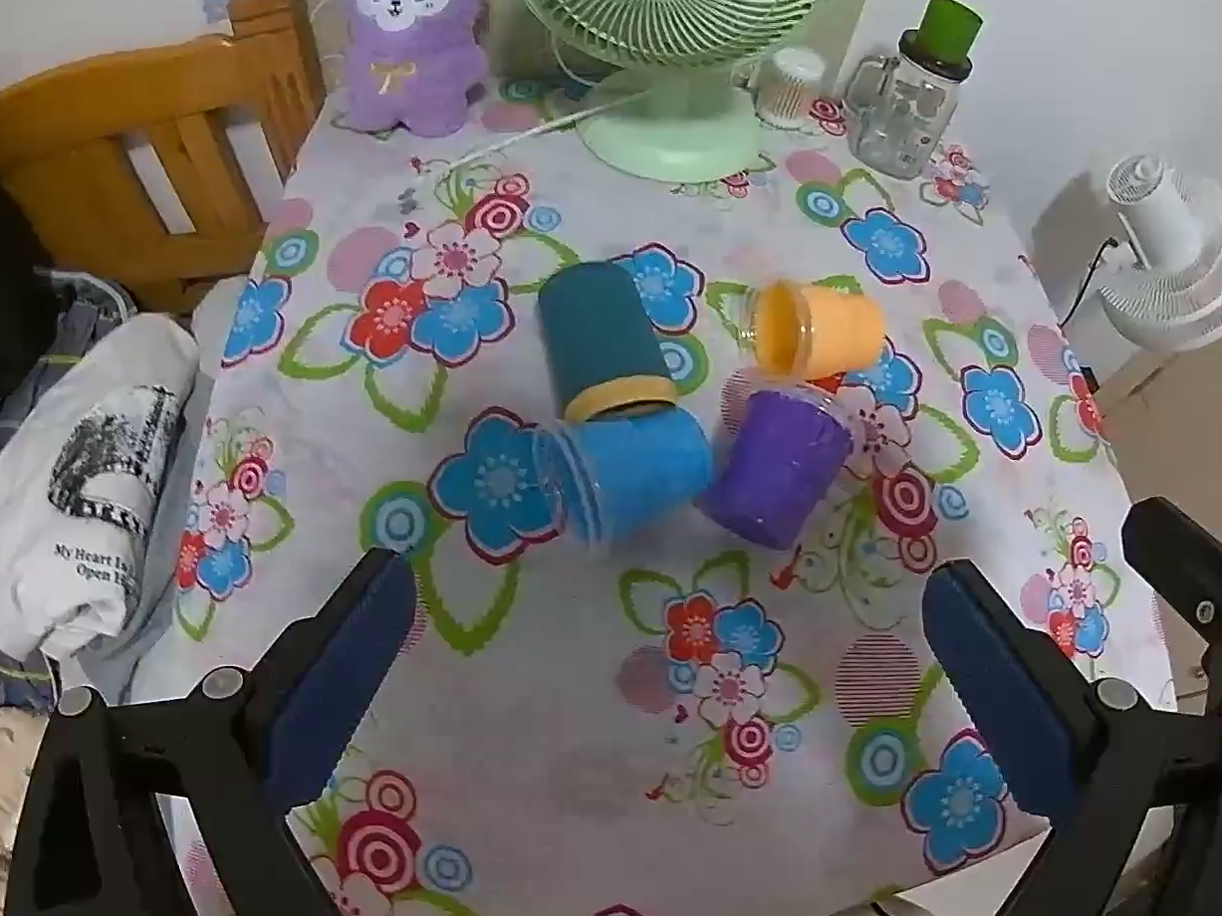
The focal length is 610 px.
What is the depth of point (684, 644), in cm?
31.7
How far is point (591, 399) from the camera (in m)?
0.33
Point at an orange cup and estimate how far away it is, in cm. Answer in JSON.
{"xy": [806, 334], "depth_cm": 36.4}
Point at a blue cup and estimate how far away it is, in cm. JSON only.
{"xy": [611, 473], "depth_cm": 29.5}
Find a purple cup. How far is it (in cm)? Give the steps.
Position in the image: (789, 450)
Edges: (734, 441), (827, 487)
Apparent span = sqrt((827 - 734)^2 + (487 - 441)^2) = 104 px
True span: about 5.9 cm
Distance = focal length * true span / apparent span = 610 * 5.9 / 104 = 34.6 cm
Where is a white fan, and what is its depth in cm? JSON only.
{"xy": [1187, 289], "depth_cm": 59.7}
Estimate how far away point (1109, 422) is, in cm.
126.3
